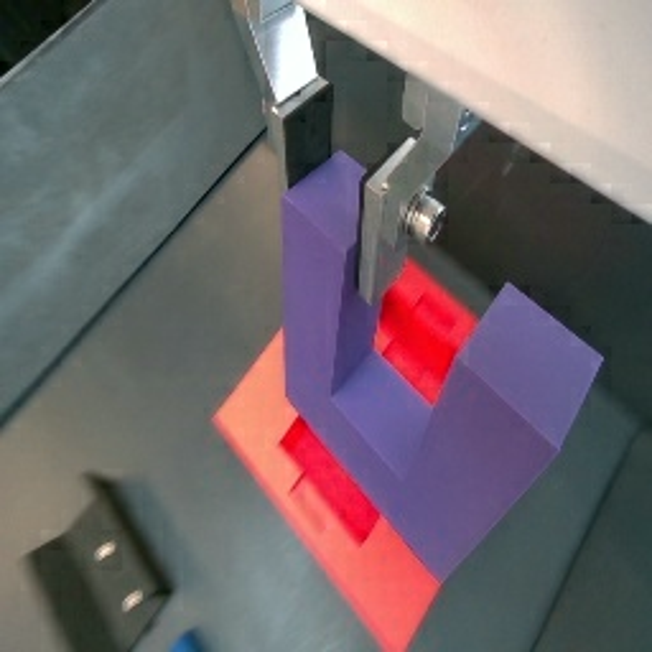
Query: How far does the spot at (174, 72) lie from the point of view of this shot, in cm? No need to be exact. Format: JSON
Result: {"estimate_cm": 52}
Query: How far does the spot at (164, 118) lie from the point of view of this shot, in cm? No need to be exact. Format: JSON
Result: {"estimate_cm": 52}
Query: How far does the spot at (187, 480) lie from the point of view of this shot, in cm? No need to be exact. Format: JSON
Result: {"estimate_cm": 43}
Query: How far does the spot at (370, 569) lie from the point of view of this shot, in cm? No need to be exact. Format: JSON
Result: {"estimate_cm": 34}
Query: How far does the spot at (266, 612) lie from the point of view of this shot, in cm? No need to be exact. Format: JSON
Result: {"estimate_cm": 38}
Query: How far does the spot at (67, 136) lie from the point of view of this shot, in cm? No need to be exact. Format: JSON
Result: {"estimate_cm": 48}
